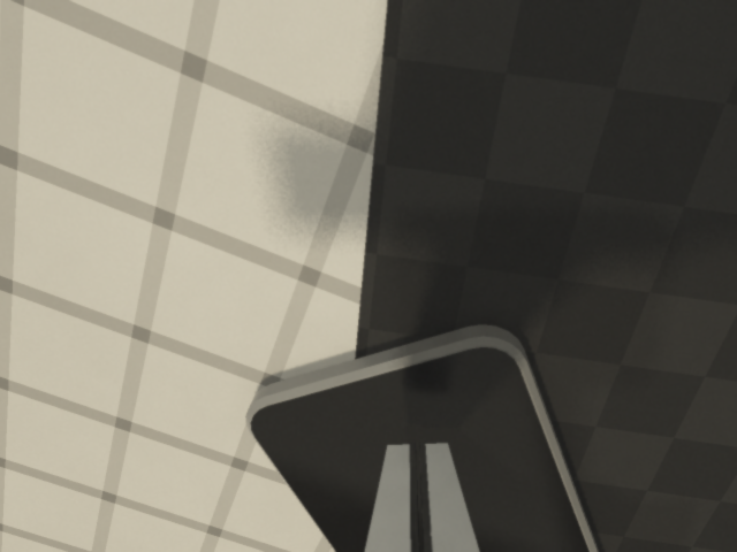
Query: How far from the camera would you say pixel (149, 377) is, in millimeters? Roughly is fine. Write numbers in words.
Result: one hundred fifty-one millimetres
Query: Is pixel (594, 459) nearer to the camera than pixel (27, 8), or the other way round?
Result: pixel (27, 8)
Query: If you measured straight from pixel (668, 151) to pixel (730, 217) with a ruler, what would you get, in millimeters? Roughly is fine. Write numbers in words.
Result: twenty-one millimetres
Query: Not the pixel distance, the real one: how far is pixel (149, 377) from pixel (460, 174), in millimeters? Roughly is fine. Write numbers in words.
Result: one hundred four millimetres
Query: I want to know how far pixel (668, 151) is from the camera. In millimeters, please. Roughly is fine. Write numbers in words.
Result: one hundred one millimetres
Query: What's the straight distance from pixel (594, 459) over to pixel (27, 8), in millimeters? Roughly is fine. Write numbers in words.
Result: one hundred seventy-one millimetres
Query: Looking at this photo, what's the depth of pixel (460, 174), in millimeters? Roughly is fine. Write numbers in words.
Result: one hundred ten millimetres
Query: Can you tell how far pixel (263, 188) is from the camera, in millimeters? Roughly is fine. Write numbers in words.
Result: one hundred nineteen millimetres
